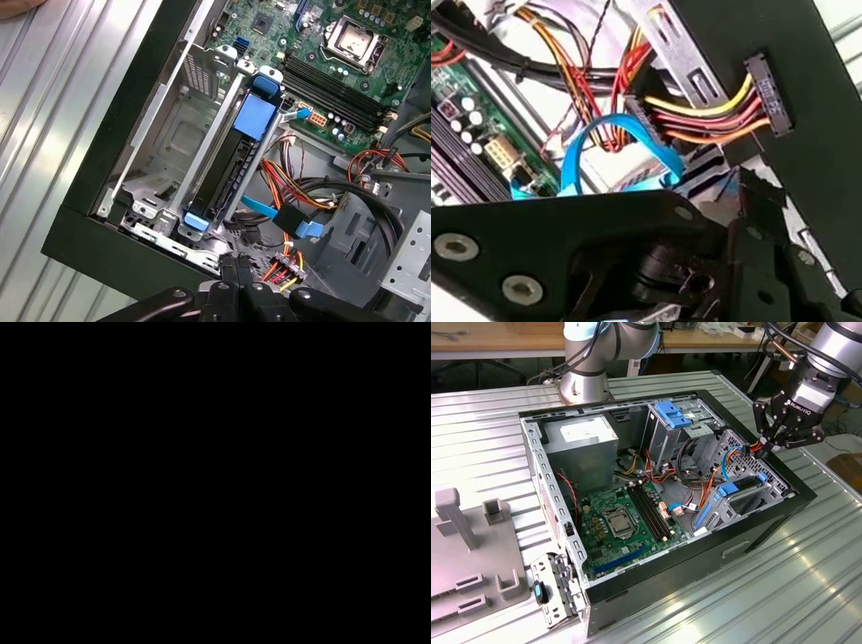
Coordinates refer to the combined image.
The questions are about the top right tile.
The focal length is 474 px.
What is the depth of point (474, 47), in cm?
23.8
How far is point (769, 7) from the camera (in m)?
0.141
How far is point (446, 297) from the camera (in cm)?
6.5
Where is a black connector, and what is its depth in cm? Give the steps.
Position in the image: (768, 91)
Edges: (753, 56), (786, 134)
Apparent span = sqrt((786 - 753)^2 + (134 - 56)^2) = 85 px
Actual span ≈ 2.5 cm
Depth = focal length * actual span / apparent span = 474 * 2.5 / 85 = 13.9 cm
